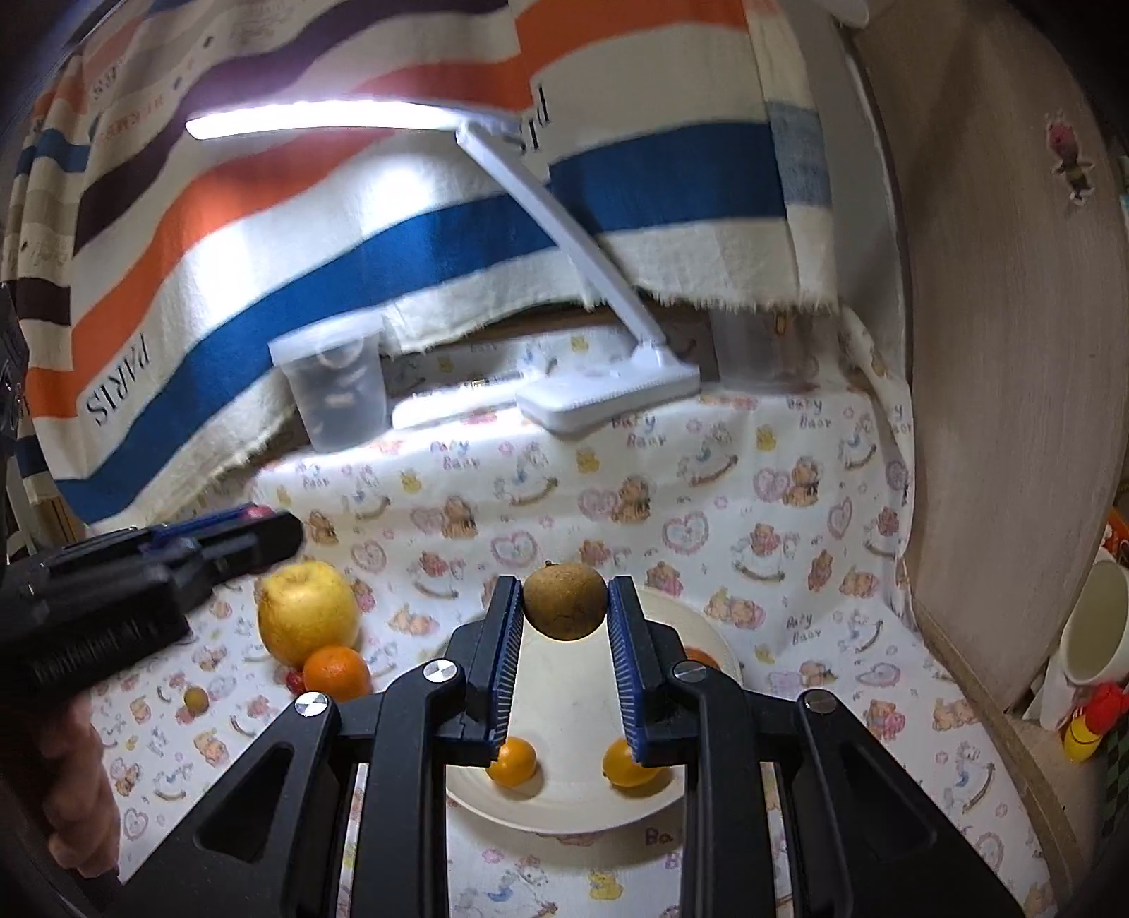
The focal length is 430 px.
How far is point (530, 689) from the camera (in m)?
0.255
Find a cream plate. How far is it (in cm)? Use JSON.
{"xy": [566, 702], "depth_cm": 24.2}
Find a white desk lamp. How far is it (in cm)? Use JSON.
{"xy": [566, 403], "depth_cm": 27.8}
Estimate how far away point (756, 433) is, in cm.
29.0
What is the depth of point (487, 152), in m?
0.217
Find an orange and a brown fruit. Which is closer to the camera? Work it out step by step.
Orange: at (335, 671), depth: about 23.9 cm
Brown fruit: at (566, 597), depth: about 11.1 cm
Depths: 11.1 < 23.9
Closer: brown fruit
